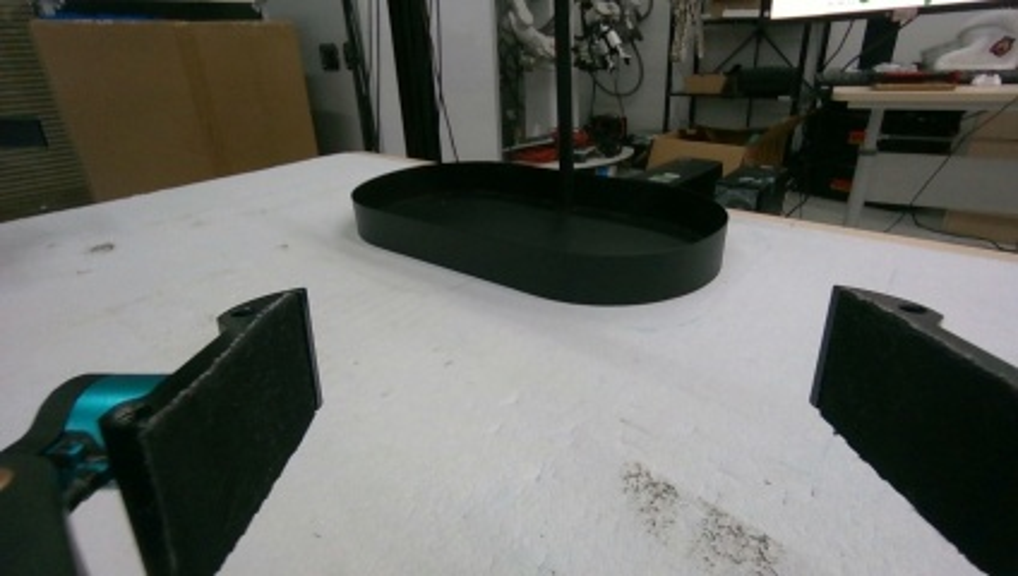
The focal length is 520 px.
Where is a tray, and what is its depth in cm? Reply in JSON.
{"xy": [541, 226], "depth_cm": 40.6}
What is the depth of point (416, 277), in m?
0.333
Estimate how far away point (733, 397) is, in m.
0.211
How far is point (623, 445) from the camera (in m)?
0.190
